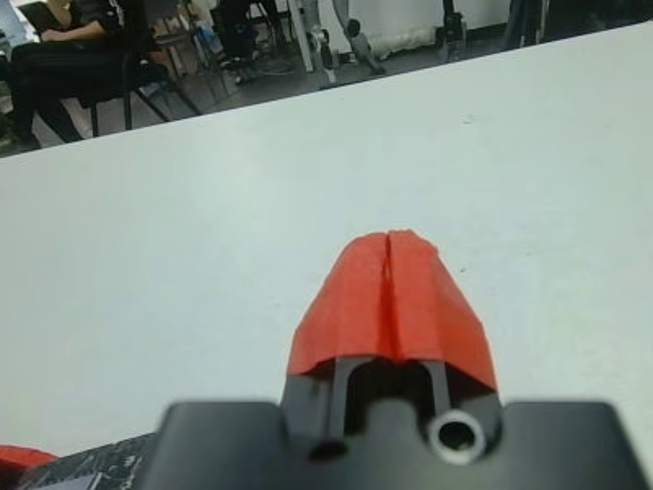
Tell me how far into the scene the spot at pixel 62,191 sits, measured from the camera. A rough figure will do. Say it as you would aloud. -> twenty-two inches
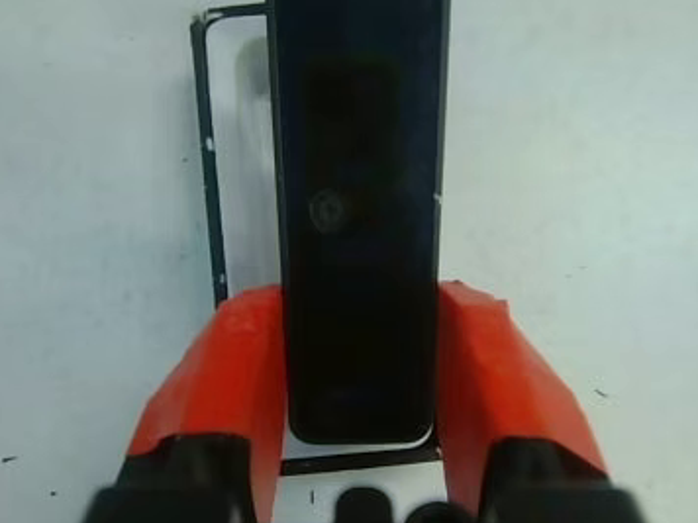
Tell me how far into the scene the spot at pixel 416,44 sits, measured from the camera. A rough figure will do. Say it as you would aloud. -> four inches
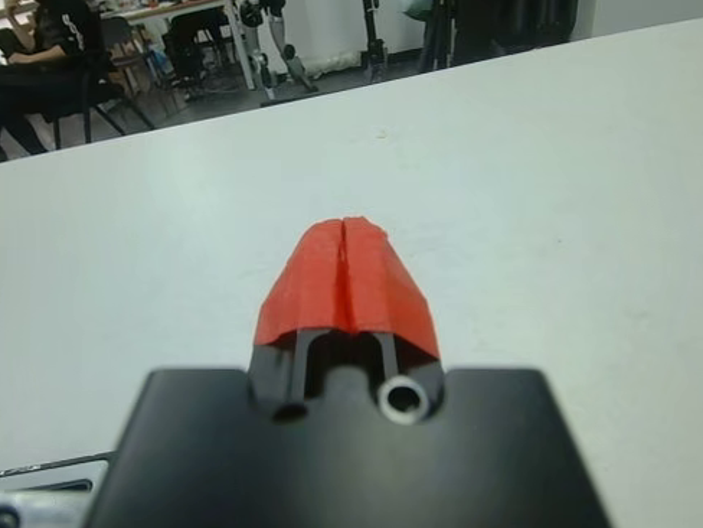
Tell me how far into the scene the spot at pixel 209,284 sits, measured from the camera. A rough figure will do. Say it as you would aloud. -> twelve inches
